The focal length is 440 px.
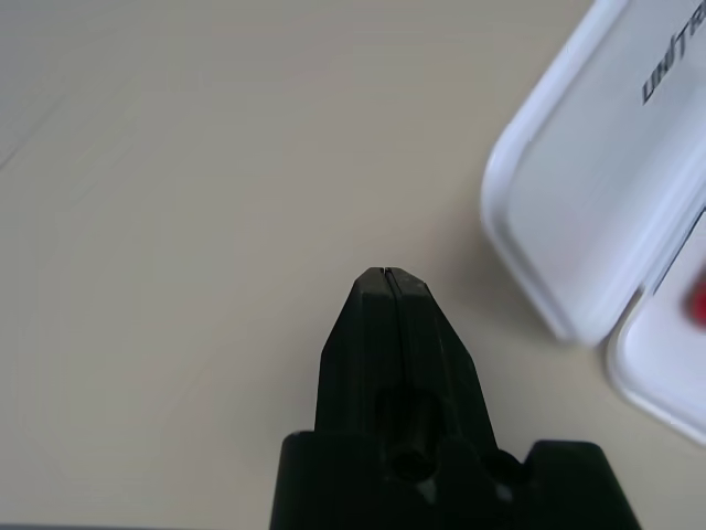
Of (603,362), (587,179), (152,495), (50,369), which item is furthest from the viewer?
(50,369)

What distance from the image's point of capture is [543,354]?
147 mm

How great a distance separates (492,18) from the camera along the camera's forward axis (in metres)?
0.209

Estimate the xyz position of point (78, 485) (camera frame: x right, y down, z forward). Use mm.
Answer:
(-118, 94, 188)

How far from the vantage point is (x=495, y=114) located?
188 millimetres

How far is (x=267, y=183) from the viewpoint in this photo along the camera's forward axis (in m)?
0.216

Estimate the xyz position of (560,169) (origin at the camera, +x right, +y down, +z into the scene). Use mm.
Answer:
(50, -23, 103)

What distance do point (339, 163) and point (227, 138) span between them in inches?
2.86

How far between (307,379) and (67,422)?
0.122 meters

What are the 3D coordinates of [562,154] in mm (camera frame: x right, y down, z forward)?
(49, -27, 101)

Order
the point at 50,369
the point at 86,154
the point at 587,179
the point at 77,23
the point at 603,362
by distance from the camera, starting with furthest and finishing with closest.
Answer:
1. the point at 77,23
2. the point at 86,154
3. the point at 50,369
4. the point at 603,362
5. the point at 587,179

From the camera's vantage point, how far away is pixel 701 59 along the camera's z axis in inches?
5.10

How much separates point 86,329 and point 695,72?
0.885 feet

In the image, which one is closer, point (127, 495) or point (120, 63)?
point (127, 495)

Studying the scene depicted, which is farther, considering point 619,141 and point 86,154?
point 86,154

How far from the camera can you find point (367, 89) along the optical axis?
0.218m

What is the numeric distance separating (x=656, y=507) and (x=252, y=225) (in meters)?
0.183

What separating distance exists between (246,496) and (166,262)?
4.65 inches

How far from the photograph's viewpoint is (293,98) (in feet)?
0.763

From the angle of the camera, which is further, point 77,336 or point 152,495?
point 77,336

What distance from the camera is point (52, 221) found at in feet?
0.861

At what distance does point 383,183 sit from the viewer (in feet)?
0.637

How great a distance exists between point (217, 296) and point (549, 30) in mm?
193
